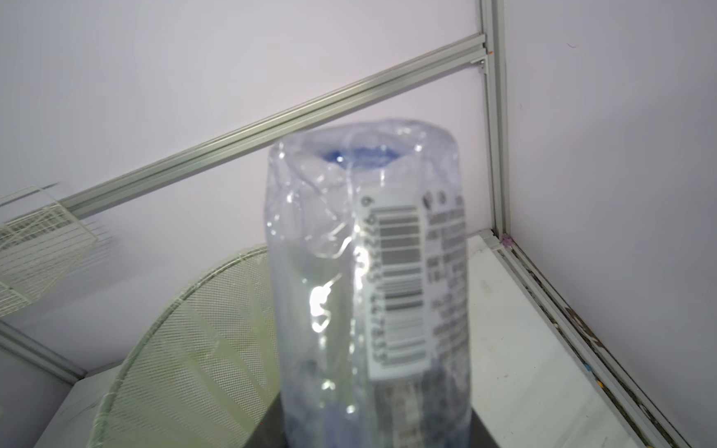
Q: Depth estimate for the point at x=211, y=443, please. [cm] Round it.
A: ~36 centimeters.
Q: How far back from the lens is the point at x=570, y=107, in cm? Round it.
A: ~36 centimeters.
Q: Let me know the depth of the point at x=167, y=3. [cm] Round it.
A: ~40 centimeters.
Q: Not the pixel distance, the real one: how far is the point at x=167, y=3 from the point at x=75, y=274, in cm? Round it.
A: ~57 centimeters.
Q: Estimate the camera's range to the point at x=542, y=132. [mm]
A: ~429 millimeters.
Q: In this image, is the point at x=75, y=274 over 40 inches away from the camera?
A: No.
